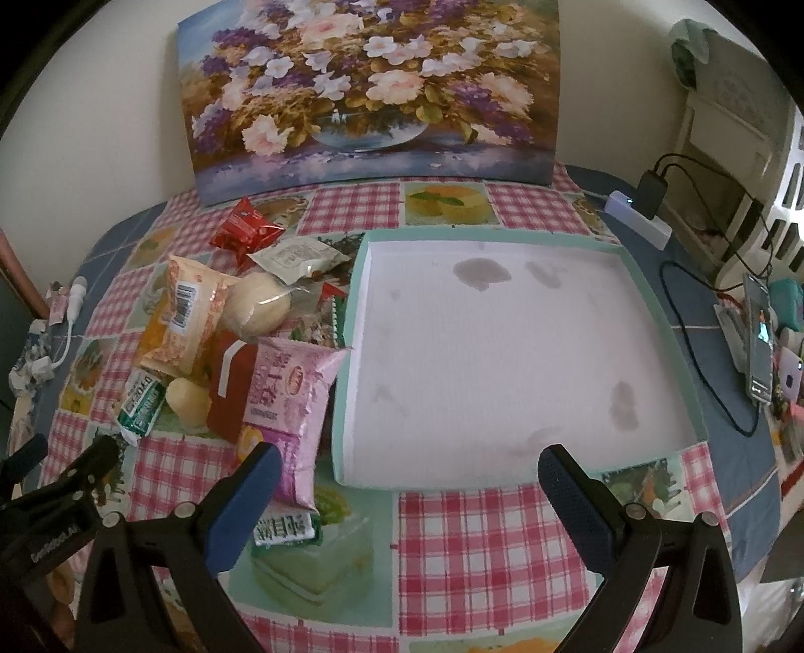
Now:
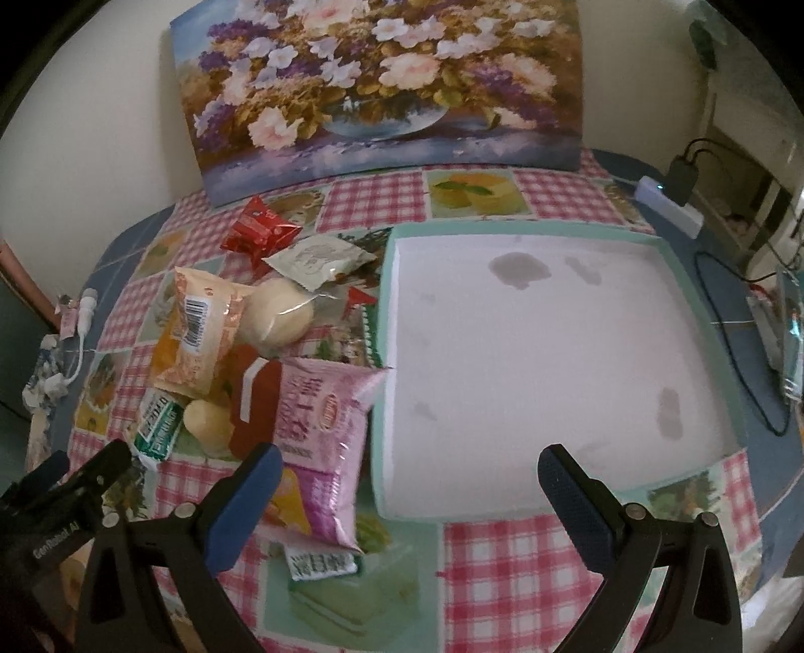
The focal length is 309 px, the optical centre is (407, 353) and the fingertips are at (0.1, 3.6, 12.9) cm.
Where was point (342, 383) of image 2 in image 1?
[309, 358]
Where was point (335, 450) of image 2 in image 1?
[298, 414]
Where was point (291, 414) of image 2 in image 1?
[262, 383]
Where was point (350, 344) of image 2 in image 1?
[319, 329]
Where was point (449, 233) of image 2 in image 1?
[419, 238]
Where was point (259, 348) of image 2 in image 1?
[239, 333]
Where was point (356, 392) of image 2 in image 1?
[320, 366]
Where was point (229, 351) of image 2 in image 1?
[211, 335]
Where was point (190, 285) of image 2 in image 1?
[182, 272]
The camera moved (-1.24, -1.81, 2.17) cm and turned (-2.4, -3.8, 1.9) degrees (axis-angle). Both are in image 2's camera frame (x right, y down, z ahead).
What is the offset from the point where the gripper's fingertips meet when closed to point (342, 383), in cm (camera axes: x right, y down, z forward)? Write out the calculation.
Same point in image 1: (309, 358)
Lens distortion: small
Corrected for the turn = (309, 358) rotated by (2.4, 3.8, -1.9) degrees = (331, 348)
Parallax in y = 348 - 383 = -35 px
Pixels from centre = 348 - 353 = -5 px
Depth = (focal length * move down - pixels from centre * move ahead) / parallax = (309 * (-1.81) - (-5) * 2.17) / (-35) = (-559.29 - (-10.85)) / (-35) = -548.44 / (-35) = 15.7 cm
Right of the camera = (x - centre x) * depth / focal length = (342 - 407) * 15.7 / 309 = -3.3 cm
Down from the camera = (y - centre y) * depth / focal length = (383 - 353) * 15.7 / 309 = 1.5 cm
From the fingertips = (right, down, depth) - fingertips = (-3.3, 1.5, 15.7) - (0.1, 3.6, 12.9) = (-3.4, -2.1, 2.8) cm
Between the fingers? no
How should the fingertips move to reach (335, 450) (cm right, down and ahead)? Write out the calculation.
Same point in image 1: (298, 414)
Lens distortion: small
Corrected for the turn = (298, 414) rotated by (2.4, 3.8, -1.9) degrees = (323, 403)
Parallax in y = 403 - 450 = -47 px
Pixels from centre = 403 - 353 = 50 px
Depth = (focal length * move down - pixels from centre * move ahead) / parallax = (309 * (-1.81) - 50 * 2.17) / (-47) = (-559.29 - 108.5) / (-47) = -667.79 / (-47) = 14.2 cm
Right of the camera: about -3.5 cm
Down from the camera: about 4.7 cm
From the fingertips = (right, down, depth) - fingertips = (-3.5, 4.7, 14.2) - (0.1, 3.6, 12.9) = (-3.6, 1.1, 1.3) cm
Between the fingers? maybe
